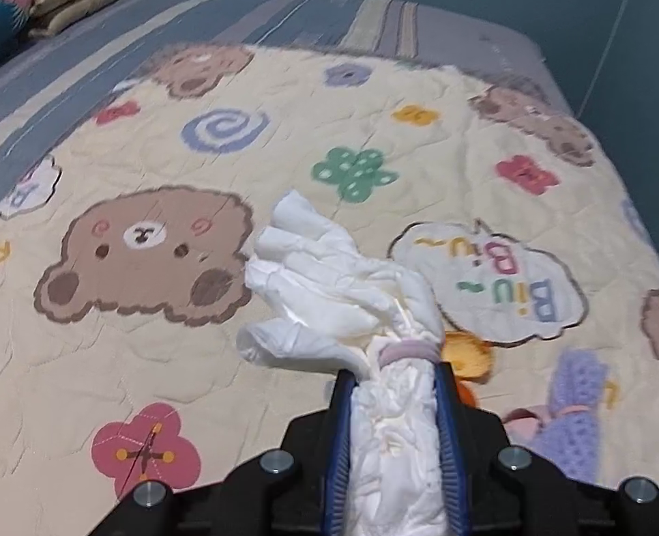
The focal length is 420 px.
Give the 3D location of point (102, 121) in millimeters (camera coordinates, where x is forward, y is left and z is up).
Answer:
(542, 350, 218)

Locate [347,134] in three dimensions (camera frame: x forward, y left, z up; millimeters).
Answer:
(525, -20, 172)

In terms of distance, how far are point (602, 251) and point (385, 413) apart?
0.428 meters

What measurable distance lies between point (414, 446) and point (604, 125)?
5.366ft

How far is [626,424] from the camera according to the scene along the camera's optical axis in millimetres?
267

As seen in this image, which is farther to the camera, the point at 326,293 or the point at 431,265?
the point at 431,265

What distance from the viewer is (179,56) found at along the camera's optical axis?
0.698 meters

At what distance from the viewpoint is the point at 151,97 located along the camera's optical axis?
59.2 centimetres

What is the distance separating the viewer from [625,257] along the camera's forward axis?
15.80 inches

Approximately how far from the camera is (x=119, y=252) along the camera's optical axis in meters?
0.384

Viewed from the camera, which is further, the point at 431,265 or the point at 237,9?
the point at 237,9

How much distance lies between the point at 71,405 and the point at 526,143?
0.621 m

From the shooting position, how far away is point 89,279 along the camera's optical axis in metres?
0.358

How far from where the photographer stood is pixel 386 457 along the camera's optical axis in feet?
0.310

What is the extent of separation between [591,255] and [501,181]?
14.4cm

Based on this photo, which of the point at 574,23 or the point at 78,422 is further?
the point at 574,23

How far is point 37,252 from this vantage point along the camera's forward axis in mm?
371
